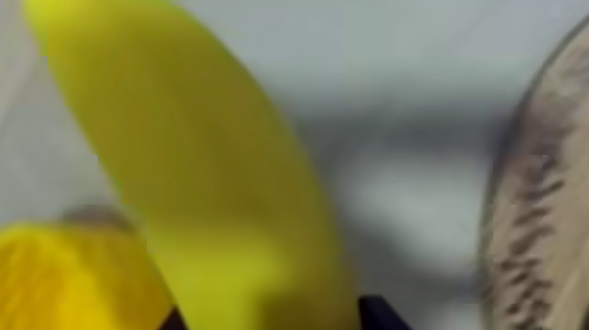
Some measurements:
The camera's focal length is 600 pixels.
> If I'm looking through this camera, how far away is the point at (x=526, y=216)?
Roughly 0.287m from the viewpoint.
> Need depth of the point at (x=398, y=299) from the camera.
Around 0.322m.
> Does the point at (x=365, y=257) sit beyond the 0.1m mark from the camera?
yep
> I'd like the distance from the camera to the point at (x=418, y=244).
Maybe 0.318m.
